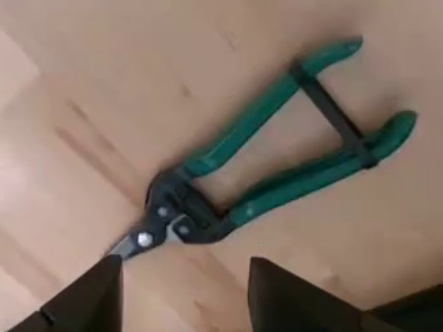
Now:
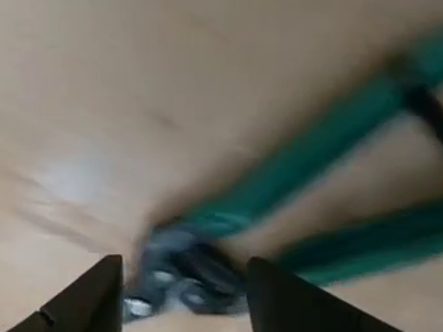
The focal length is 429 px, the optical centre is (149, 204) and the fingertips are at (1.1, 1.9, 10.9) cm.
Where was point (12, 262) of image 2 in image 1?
[39, 173]
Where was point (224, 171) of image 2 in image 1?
[208, 126]
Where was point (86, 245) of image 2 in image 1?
[102, 171]
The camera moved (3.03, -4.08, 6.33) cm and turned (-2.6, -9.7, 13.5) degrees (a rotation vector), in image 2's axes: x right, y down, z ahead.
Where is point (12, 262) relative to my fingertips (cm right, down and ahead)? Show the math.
Match in image 1: (39, 173)
Lens distortion: small
Corrected for the turn = (39, 173) rotated by (2.6, 9.7, -13.5) degrees = (107, 172)
Parallax in x = 107 - 12 = 95 px
Pixels from centre = 107 - 149 = -42 px
Depth = (focal length × move right - pixels from centre × move ahead) / parallax = (429 × 3.03 - (-42) × 6.33) / 95 = (1299.87 - (-265.86)) / 95 = 1565.73 / 95 = 16.5 cm
Right of the camera = (x - centre x) × depth / focal length = (12 - 149) × 16.5 / 429 = -5.3 cm
Down from the camera = (y - centre y) × depth / focal length = (262 - 204) × 16.5 / 429 = 2.2 cm
Offset = (right, down, depth) - fingertips = (-5.3, 2.2, 16.5) - (1.1, 1.9, 10.9) = (-6.4, 0.3, 5.6) cm
Between the fingers? no
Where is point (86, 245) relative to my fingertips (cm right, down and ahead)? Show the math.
Match in image 1: (102, 171)
Lens distortion: small
Corrected for the turn = (102, 171) rotated by (2.6, 9.7, -13.5) degrees = (165, 155)
Parallax in y = 155 - 245 = -90 px
Pixels from centre = 155 - 204 = -49 px
Depth = (focal length × move down - pixels from centre × move ahead) / parallax = (429 × (-4.08) - (-49) × 6.33) / (-90) = (-1750.32 - (-310.17)) / (-90) = -1440.15 / (-90) = 16.0 cm
Right of the camera = (x - centre x) × depth / focal length = (86 - 149) × 16.0 / 429 = -2.3 cm
Down from the camera = (y - centre y) × depth / focal length = (245 - 204) × 16.0 / 429 = 1.5 cm
Offset = (right, down, depth) - fingertips = (-2.3, 1.5, 16.0) - (1.1, 1.9, 10.9) = (-3.4, -0.4, 5.1) cm
Between the fingers? no
